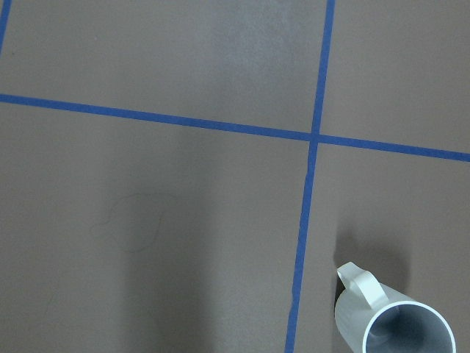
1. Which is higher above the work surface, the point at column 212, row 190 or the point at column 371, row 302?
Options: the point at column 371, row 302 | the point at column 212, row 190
the point at column 371, row 302
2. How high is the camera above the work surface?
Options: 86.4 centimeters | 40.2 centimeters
40.2 centimeters
